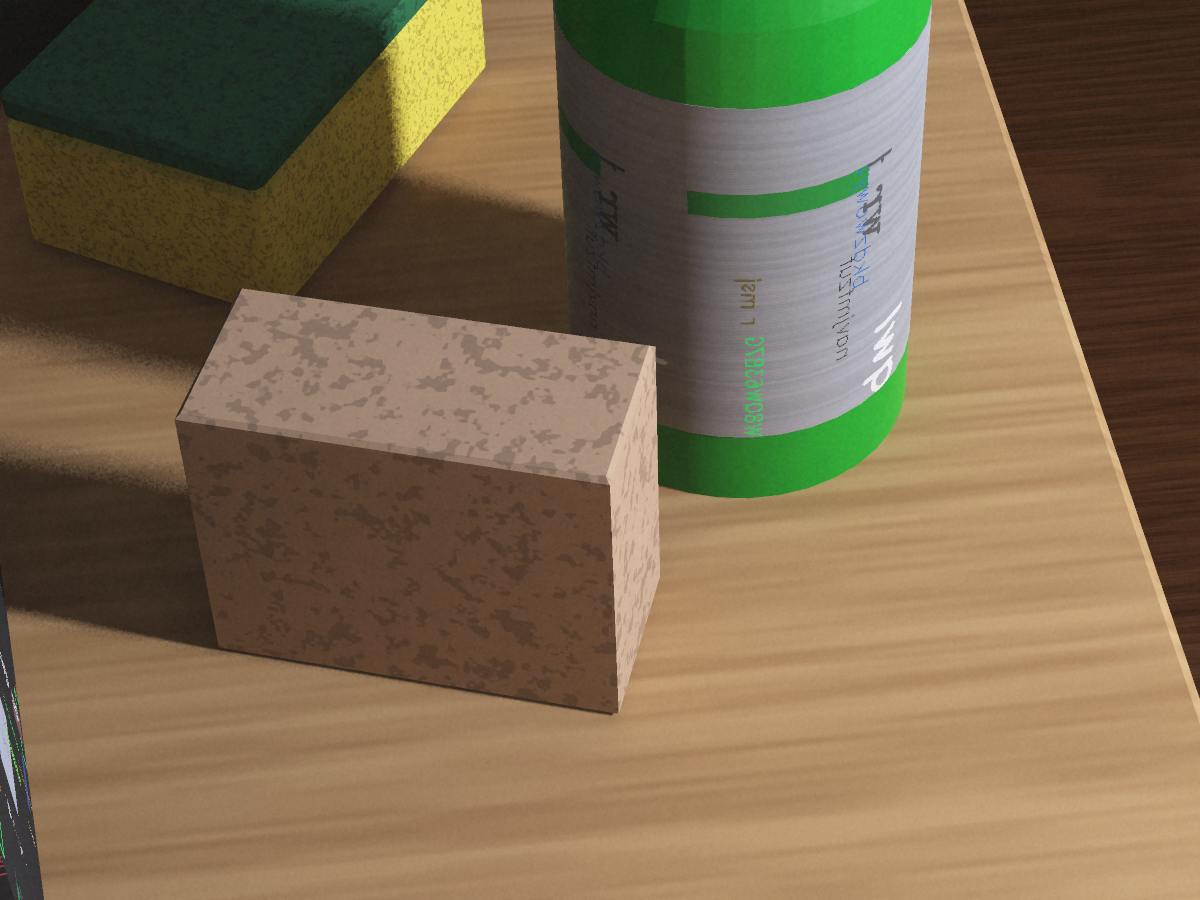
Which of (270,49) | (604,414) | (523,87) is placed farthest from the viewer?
(523,87)

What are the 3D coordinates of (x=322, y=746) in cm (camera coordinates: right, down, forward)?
(-4.5, 4.8, 44.1)

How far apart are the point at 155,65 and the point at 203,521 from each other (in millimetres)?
115

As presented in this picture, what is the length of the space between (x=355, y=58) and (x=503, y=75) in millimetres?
61

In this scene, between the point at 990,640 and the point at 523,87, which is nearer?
the point at 990,640

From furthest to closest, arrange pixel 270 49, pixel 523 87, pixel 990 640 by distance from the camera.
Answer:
pixel 523 87, pixel 270 49, pixel 990 640

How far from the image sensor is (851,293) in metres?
0.451

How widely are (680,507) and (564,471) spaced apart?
73mm

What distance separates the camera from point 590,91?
16.94 inches

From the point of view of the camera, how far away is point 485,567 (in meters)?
0.425

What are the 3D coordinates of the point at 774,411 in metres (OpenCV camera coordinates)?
(0.030, -0.007, 0.463)

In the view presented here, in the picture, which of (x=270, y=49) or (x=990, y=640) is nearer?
(x=990, y=640)

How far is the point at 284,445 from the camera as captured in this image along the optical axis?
41.6 centimetres

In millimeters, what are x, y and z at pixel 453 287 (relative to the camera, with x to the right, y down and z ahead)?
(-28, -31, 519)

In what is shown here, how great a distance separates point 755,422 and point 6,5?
0.188m

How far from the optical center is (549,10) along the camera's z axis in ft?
1.908

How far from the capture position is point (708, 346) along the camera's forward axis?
0.453m

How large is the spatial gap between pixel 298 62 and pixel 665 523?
0.114 m

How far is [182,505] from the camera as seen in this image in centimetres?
48.0

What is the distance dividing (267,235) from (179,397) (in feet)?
0.111

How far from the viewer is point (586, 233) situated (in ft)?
1.490

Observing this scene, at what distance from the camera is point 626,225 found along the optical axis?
0.443m

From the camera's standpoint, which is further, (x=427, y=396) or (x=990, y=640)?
(x=990, y=640)
